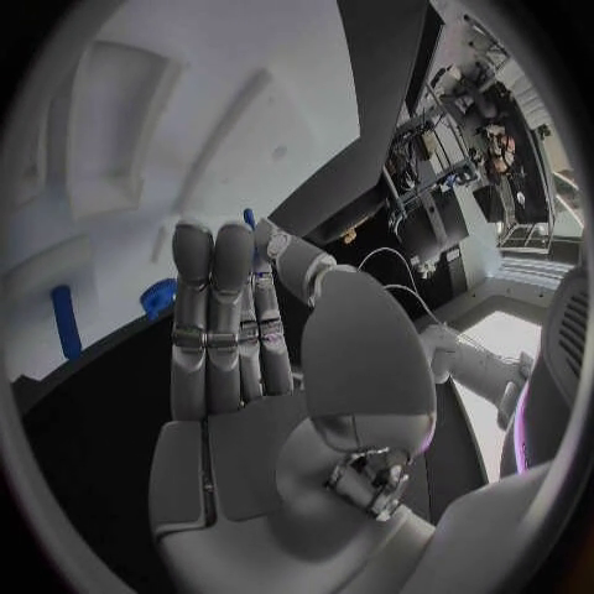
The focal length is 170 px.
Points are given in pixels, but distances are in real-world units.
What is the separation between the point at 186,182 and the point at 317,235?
4.607 feet

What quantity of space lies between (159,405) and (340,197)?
901mm

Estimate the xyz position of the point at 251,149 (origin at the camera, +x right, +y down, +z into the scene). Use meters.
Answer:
(-0.032, -0.093, 0.109)

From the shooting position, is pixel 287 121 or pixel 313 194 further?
pixel 313 194

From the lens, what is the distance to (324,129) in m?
0.130

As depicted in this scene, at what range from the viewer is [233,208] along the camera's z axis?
17.6 centimetres

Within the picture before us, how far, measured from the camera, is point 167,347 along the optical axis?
24.30 inches

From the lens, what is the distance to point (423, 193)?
851mm

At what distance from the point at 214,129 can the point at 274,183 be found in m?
0.113

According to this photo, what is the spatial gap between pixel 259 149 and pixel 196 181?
5.4cm

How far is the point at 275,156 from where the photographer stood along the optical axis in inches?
5.28

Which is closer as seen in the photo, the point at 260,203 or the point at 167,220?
the point at 167,220

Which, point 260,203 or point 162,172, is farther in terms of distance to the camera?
point 260,203

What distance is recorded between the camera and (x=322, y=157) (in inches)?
7.17

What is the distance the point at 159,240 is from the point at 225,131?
0.344 feet

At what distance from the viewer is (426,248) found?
3.250 ft

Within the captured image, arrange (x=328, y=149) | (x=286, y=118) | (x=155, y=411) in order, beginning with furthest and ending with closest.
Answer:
1. (x=155, y=411)
2. (x=328, y=149)
3. (x=286, y=118)

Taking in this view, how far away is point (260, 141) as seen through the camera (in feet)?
0.352

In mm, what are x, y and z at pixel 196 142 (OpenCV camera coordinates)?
(-58, -74, 74)

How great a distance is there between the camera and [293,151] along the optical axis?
0.468 ft

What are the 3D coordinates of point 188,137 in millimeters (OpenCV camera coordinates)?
(-59, -72, 67)

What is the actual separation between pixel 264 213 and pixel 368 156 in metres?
0.207

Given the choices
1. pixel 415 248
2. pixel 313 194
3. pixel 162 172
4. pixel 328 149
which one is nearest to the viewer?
pixel 162 172
